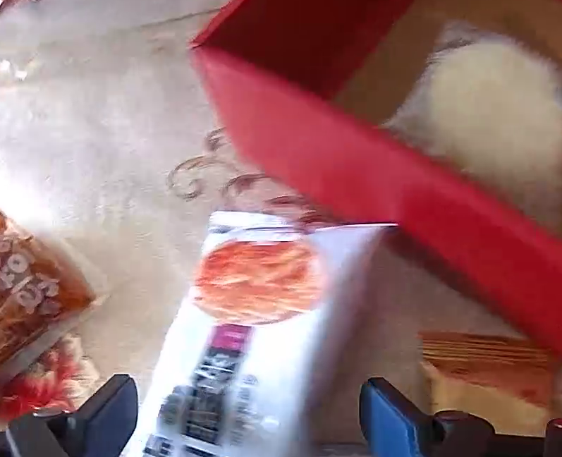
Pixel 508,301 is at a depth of 15.9 cm.
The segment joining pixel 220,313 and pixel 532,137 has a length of 11.7 cm.
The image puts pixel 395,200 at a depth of 15.8 cm.
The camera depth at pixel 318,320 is 15.2 cm.
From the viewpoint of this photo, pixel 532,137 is 15.6 cm away.
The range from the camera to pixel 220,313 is 16.5 cm.
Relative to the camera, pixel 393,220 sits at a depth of 17.2 cm.
